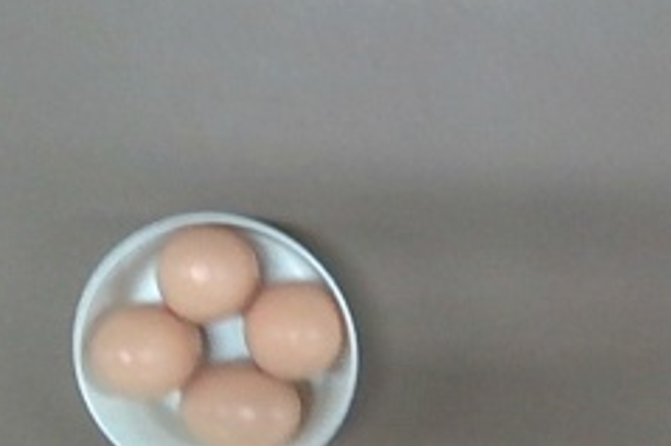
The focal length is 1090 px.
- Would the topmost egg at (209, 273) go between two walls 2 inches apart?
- yes
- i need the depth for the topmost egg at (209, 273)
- 17.5 inches
